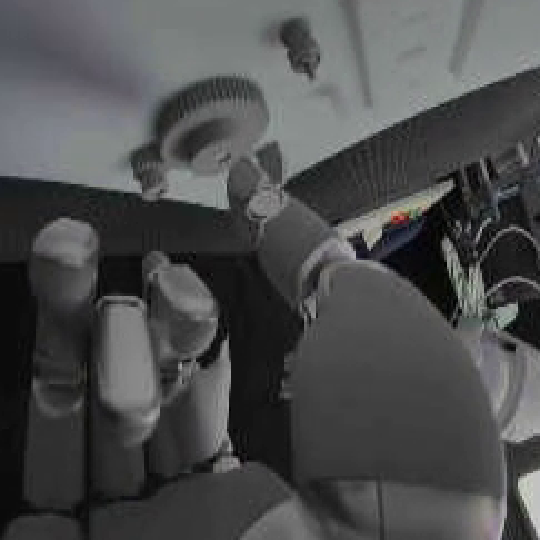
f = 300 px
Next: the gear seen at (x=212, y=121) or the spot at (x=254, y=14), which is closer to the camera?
The spot at (x=254, y=14).

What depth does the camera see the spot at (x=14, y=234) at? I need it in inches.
6.4 in.

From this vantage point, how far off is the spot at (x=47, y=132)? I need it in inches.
4.0 in.

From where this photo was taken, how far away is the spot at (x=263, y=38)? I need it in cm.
11.1 cm.

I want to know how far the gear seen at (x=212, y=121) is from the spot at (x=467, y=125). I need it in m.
0.326 m.

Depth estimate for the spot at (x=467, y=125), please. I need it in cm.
30.3 cm.

